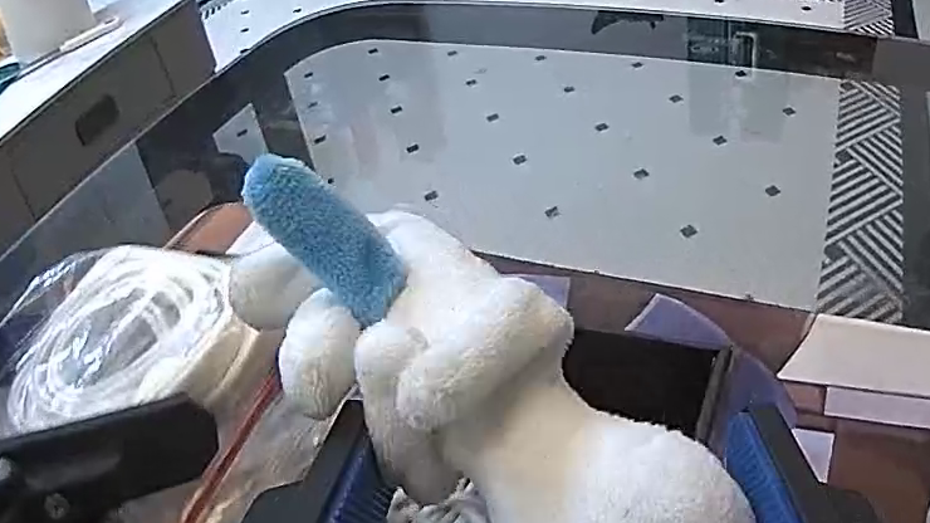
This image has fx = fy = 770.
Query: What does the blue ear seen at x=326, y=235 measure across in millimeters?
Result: About 12 mm.
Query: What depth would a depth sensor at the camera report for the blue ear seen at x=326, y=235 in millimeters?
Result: About 118 mm.
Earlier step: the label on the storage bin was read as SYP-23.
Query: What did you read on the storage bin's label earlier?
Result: SYP-23
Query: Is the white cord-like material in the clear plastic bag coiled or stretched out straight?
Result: It is coiled in loops.
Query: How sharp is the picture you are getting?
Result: Somewhat soft and grainy
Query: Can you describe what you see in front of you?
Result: A fluffy white plush object with a blue fuzzy part sticking out is at my gripper, above a glass-topped table. To the left is a clear plastic bag with coiled white cord or tubing, and there are pale and purple flat pieces to the right. A pale floor with small dark diamonds and a striped border shows beyond.
